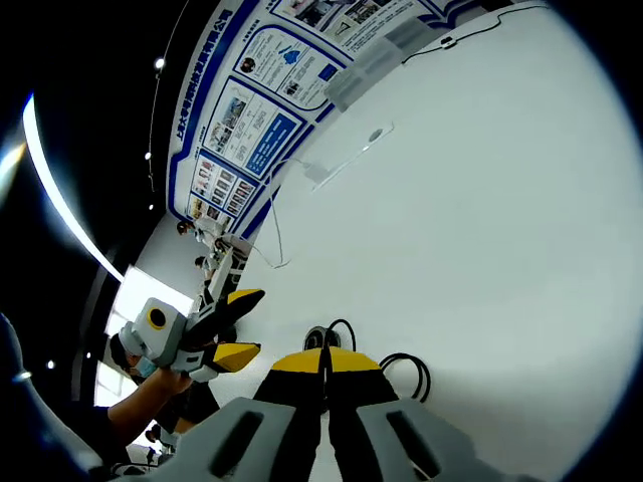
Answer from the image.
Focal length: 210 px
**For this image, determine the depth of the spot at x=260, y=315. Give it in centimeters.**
The range from the camera to the spot at x=260, y=315 is 42 cm.

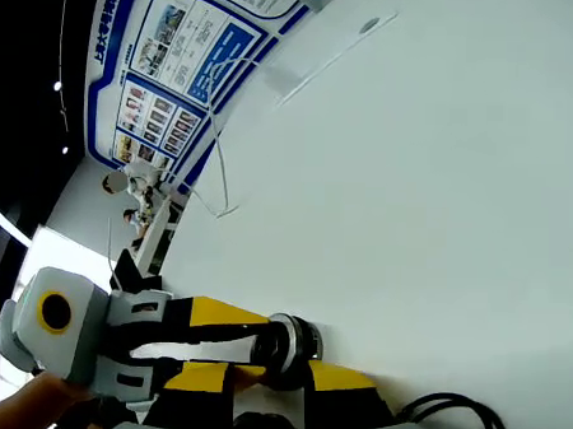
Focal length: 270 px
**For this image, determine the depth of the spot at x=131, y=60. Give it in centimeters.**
The range from the camera to the spot at x=131, y=60 is 204 cm.

